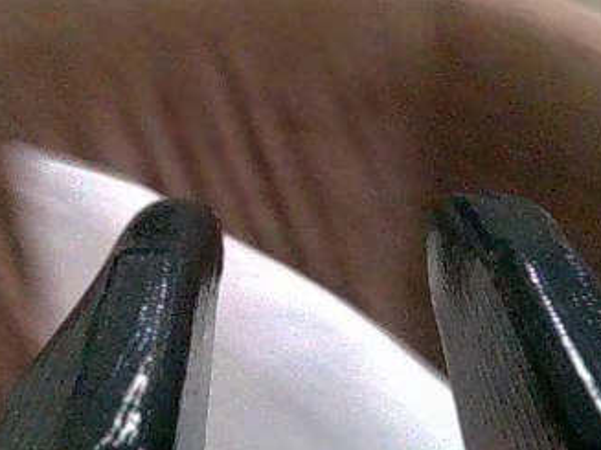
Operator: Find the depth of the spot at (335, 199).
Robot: The spot at (335, 199) sits about 53.8 cm away.
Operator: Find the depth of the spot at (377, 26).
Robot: The spot at (377, 26) sits about 53.6 cm away.
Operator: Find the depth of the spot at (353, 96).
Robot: The spot at (353, 96) sits about 53.1 cm away.
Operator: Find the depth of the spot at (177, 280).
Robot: The spot at (177, 280) sits about 7.5 cm away.
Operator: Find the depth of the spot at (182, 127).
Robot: The spot at (182, 127) sits about 51.5 cm away.
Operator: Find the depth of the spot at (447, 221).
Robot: The spot at (447, 221) sits about 9.6 cm away.
